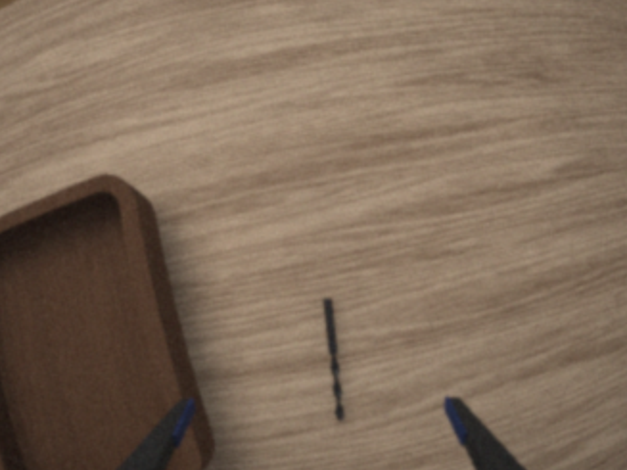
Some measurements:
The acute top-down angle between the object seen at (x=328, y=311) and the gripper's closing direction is 84°.
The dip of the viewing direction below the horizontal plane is 78°.
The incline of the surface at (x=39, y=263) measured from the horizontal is 0°.
